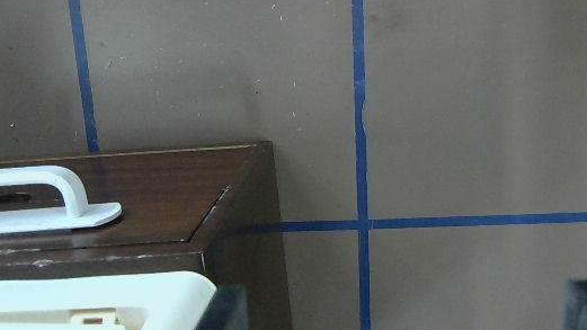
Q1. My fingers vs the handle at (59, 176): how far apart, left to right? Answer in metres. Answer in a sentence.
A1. The horizontal offset in the image from the tool tip to the handle at (59, 176) is 0.211 m to the left.

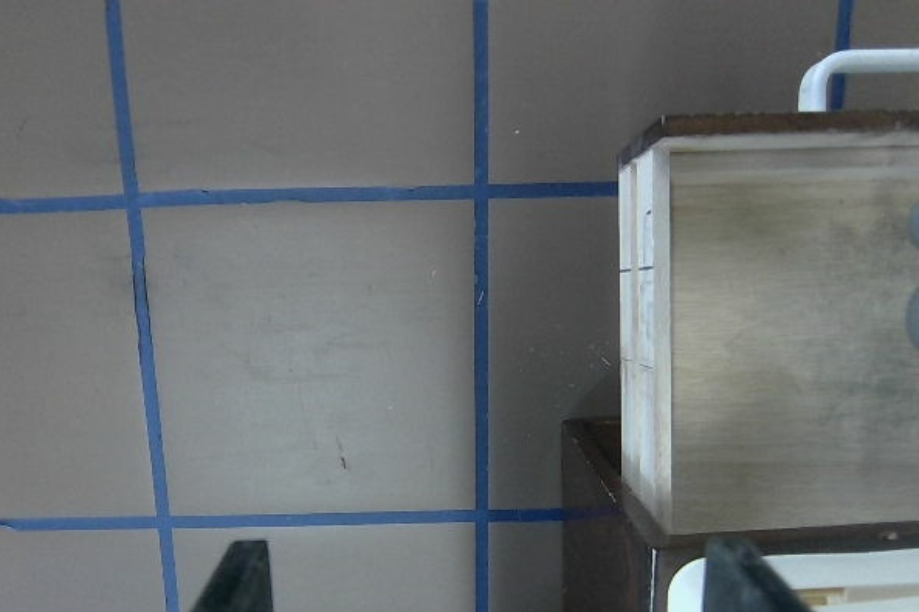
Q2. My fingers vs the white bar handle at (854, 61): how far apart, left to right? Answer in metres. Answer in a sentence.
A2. The horizontal offset in the image from the tool tip to the white bar handle at (854, 61) is 0.184 m to the right.

